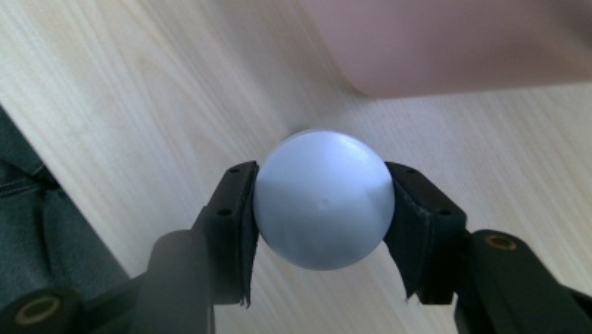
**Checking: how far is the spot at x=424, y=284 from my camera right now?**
It's 75 millimeters away.

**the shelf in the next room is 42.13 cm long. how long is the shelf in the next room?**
42.13 cm

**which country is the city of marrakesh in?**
morocco

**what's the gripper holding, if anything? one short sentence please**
it's holding a round, pale bluish-white object between its fingers.

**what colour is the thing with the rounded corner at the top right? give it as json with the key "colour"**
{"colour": "pink"}

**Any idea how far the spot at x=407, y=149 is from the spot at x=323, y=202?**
Just about 91 millimeters.

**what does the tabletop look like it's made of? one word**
wood

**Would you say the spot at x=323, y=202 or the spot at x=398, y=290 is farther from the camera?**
I'd go with the spot at x=398, y=290.

